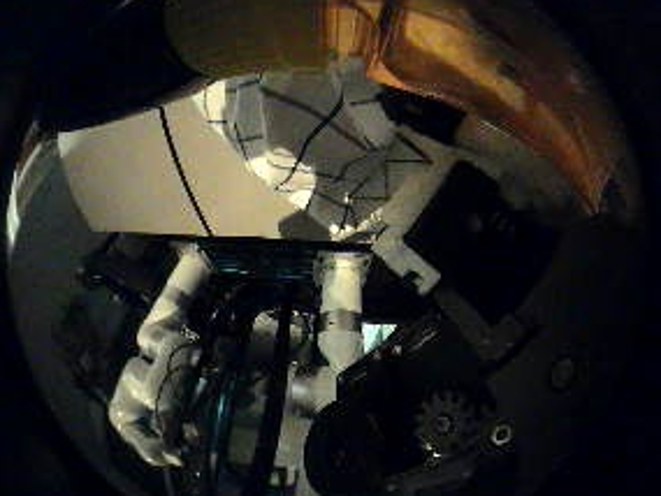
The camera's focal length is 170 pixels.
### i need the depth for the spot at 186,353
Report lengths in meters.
Roughly 0.290 m

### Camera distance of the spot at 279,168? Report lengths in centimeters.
Roughly 14.6 cm

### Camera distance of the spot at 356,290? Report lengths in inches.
Roughly 15.3 in

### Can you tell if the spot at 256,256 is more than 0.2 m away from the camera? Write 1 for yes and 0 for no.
1

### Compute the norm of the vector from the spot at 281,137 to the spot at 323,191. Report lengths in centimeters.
Roughly 10.0 cm

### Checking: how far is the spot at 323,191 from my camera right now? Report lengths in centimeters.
Roughly 20.8 cm

